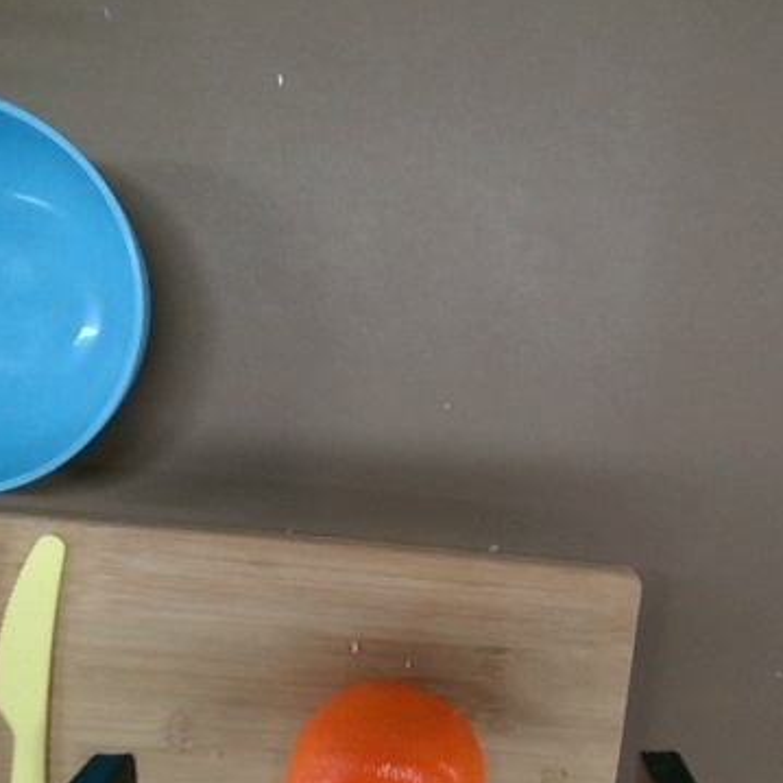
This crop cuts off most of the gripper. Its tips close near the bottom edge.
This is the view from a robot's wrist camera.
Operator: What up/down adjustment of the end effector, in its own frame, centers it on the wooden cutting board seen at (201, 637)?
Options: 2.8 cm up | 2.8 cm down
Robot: 2.8 cm down
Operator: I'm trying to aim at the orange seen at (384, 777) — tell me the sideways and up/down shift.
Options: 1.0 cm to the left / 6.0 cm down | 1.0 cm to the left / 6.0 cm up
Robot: 1.0 cm to the left / 6.0 cm down
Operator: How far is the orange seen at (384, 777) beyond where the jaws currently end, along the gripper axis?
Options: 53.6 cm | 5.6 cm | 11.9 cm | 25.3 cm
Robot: 11.9 cm
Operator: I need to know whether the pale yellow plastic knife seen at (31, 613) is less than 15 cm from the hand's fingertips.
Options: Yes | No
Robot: No
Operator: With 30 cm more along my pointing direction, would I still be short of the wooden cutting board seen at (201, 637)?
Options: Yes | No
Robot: No
